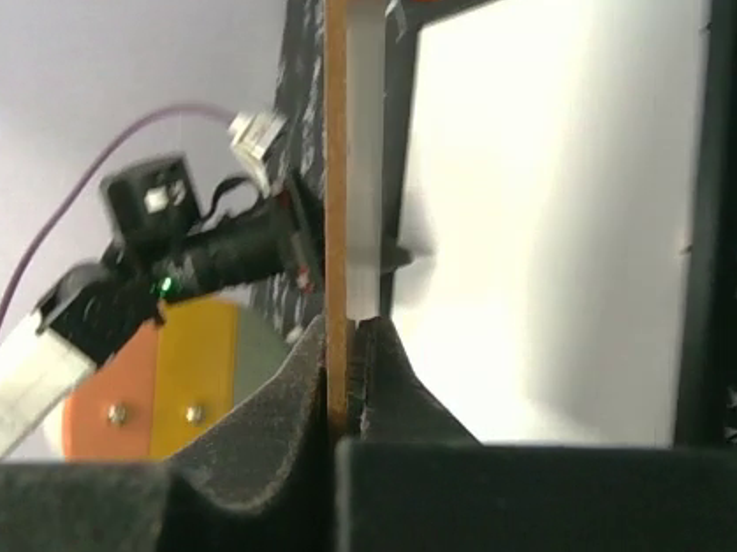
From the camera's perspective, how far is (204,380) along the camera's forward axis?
771 millimetres

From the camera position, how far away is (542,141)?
0.540 metres

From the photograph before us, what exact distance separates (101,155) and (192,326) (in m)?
0.306

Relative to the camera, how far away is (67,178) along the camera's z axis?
92.5 centimetres

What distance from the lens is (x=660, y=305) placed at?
44.6 centimetres

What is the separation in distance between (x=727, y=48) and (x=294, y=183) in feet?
1.077

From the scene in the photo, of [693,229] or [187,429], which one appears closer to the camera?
[693,229]

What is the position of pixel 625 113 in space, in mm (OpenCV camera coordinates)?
(164, -104, 478)

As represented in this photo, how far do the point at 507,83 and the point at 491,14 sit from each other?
6.7 cm

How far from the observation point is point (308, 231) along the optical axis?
601mm

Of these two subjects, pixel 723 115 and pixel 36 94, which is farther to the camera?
pixel 36 94

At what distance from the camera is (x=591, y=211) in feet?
1.628

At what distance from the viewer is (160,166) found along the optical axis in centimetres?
61.5

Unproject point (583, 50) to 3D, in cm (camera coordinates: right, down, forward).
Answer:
(14.8, -15.5, 51.3)

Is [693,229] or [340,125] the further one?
[693,229]

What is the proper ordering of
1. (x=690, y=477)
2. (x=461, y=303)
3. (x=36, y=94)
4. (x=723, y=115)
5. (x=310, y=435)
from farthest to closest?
(x=36, y=94) → (x=461, y=303) → (x=723, y=115) → (x=310, y=435) → (x=690, y=477)

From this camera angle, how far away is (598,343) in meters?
0.482

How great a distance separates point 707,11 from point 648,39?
4.3cm

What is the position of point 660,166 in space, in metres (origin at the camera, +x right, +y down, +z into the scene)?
(0.177, -0.066, 0.452)

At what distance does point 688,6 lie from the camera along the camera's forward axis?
1.447 ft

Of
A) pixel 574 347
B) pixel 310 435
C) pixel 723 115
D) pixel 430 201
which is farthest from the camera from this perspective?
pixel 430 201

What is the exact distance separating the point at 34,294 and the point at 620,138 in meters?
0.720

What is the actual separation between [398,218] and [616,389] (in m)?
0.288
